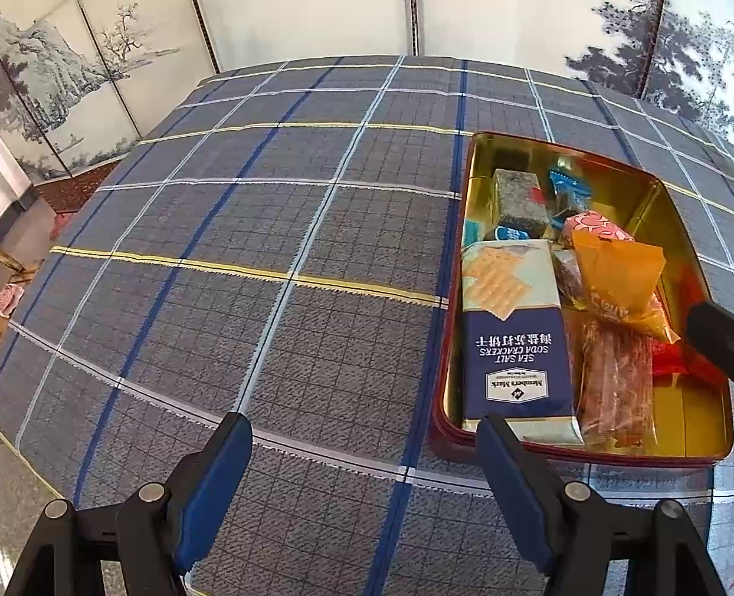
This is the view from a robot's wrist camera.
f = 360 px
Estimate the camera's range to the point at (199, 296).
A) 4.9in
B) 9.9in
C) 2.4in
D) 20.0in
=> B) 9.9in
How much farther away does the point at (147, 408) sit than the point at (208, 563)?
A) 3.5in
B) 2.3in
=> B) 2.3in
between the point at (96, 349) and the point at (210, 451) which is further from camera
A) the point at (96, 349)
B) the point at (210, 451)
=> A) the point at (96, 349)
